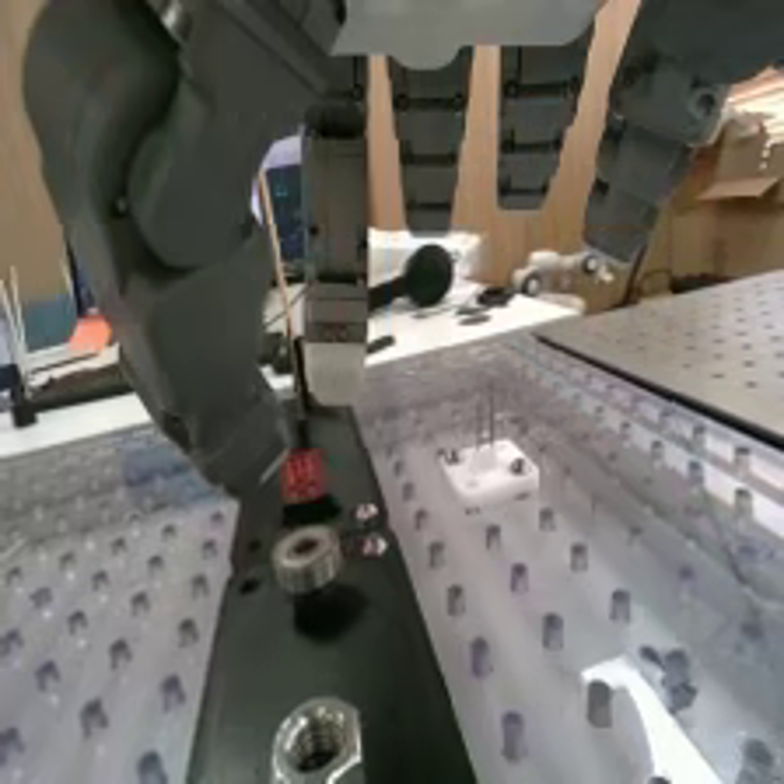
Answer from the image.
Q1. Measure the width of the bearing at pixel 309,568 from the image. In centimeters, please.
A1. around 2.2 cm

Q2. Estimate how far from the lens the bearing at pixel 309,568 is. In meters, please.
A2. around 0.157 m

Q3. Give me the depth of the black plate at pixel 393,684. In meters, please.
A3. around 0.134 m

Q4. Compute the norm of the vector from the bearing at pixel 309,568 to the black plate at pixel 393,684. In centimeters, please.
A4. around 4.0 cm

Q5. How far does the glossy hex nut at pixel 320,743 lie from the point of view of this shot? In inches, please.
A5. around 4.1 in

